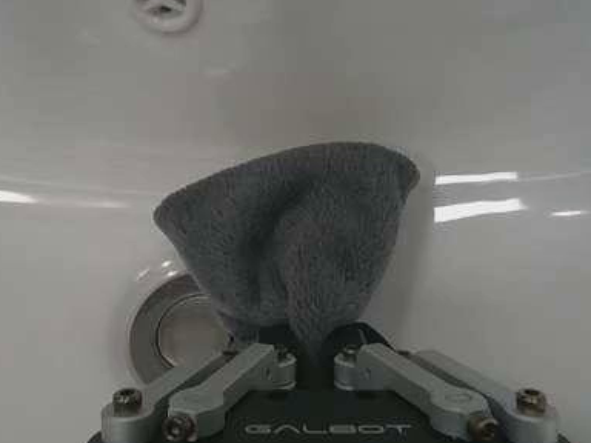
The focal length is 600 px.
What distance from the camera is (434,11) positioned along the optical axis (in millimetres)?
201

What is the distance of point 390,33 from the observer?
0.688 ft

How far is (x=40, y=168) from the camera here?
281 millimetres

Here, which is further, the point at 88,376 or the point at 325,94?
the point at 88,376

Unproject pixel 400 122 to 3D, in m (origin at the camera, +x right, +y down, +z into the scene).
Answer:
(0.040, -0.038, 0.231)

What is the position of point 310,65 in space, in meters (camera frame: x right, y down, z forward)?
(0.005, -0.059, 0.225)

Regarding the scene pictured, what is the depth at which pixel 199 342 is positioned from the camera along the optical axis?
257 mm

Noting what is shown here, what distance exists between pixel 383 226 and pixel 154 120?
0.12 metres

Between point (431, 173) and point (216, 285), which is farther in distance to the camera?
point (431, 173)

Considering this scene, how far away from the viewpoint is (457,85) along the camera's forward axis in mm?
216

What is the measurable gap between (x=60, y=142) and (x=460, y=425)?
222 millimetres

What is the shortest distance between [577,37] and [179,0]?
0.452ft

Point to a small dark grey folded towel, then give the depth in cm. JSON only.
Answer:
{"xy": [294, 229], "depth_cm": 18.5}

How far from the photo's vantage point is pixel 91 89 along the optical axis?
0.826 ft

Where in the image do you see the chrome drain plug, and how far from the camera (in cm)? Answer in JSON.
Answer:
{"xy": [157, 316], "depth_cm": 26.5}

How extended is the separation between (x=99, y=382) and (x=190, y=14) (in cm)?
15.6

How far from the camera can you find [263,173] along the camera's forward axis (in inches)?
7.50

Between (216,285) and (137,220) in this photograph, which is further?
(137,220)

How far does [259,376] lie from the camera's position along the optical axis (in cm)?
14.7
